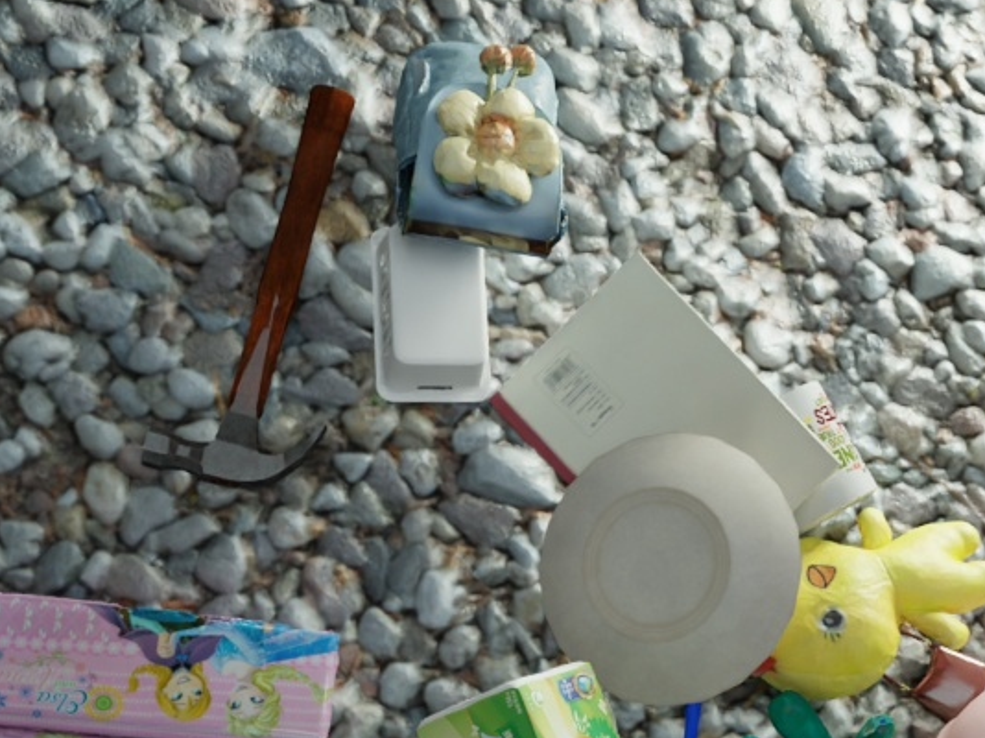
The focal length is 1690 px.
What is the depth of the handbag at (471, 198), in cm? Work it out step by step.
Opposite edges: (478, 44), (478, 245)
Real size ≈ 13.8 cm
Apparent size = 245 − 44 = 201 px
Depth = focal length × real size / apparent size = 1690 × 13.8 / 201 = 116.0 cm
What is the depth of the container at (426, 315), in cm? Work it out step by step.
Opposite edges: (433, 237), (433, 404)
Real size ≈ 11.7 cm
Apparent size = 404 − 237 = 167 px
Depth = focal length × real size / apparent size = 1690 × 11.7 / 167 = 118.4 cm
